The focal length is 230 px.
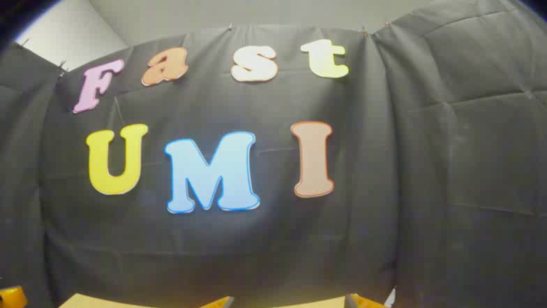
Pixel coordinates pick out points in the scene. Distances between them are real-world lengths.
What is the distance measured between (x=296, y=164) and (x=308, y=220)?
0.273m

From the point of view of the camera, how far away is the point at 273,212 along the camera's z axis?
33.84 inches

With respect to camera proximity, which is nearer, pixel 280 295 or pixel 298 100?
pixel 280 295

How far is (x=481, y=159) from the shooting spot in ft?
1.690

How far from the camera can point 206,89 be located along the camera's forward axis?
106.6 centimetres

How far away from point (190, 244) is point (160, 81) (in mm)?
990

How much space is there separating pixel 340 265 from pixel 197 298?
669 millimetres

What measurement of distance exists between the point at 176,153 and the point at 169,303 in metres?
0.788

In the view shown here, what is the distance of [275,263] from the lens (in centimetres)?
78.5

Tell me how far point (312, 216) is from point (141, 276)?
2.831 ft

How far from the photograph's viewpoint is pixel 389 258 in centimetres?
79.1

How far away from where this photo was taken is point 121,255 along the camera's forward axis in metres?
0.775

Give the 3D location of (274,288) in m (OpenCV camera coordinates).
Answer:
(-0.006, 0.606, 0.744)

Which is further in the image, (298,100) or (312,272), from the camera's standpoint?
(298,100)

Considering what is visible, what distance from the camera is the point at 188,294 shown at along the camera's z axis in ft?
2.480

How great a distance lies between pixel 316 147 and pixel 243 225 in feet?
1.599

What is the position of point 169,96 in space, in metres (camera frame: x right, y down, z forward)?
(-0.549, -0.368, 1.078)

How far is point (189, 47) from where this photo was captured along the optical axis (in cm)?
119.7

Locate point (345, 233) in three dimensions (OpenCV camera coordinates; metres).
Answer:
(0.305, 0.378, 0.859)

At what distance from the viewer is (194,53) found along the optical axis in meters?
1.185
